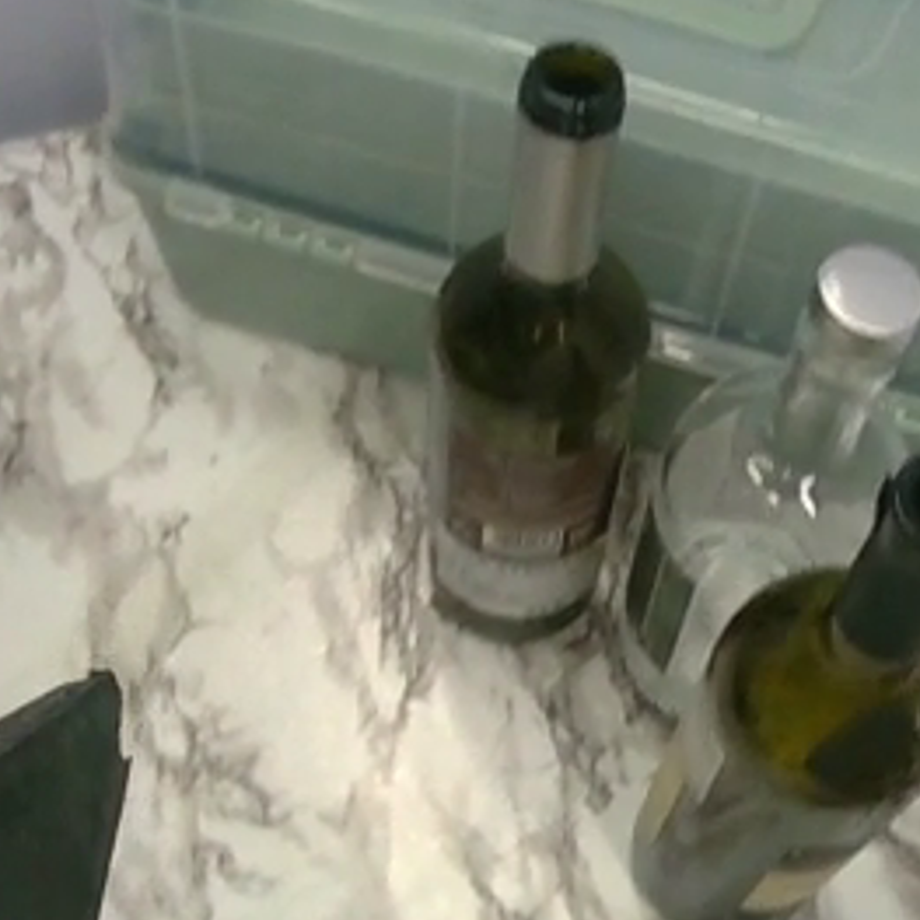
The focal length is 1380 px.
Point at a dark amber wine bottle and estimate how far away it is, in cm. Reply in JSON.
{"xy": [543, 316], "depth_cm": 42.3}
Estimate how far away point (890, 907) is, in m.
0.557
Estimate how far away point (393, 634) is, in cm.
59.4
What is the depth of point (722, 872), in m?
0.458
